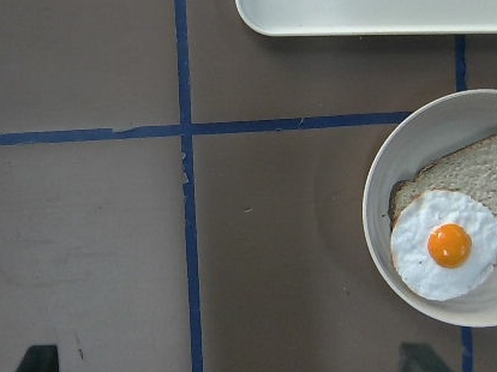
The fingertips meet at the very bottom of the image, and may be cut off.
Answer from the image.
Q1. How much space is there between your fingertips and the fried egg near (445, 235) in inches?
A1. Approx. 14.2 inches

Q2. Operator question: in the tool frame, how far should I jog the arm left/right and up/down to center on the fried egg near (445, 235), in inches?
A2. Right: 8.0 inches; down: 1.5 inches

